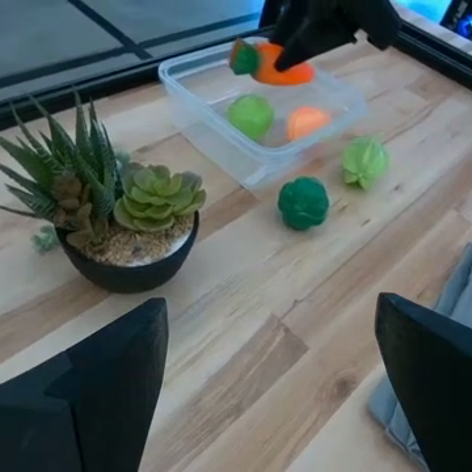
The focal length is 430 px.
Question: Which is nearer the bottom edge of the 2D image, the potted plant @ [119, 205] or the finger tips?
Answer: the finger tips

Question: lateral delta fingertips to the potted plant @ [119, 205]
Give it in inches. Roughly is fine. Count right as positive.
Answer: -3

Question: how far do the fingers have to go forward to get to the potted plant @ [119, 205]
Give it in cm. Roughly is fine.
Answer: 18

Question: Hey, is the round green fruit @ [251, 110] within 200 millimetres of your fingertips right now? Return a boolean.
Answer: false

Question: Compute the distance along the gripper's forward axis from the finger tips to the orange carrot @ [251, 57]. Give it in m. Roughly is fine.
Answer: 0.37

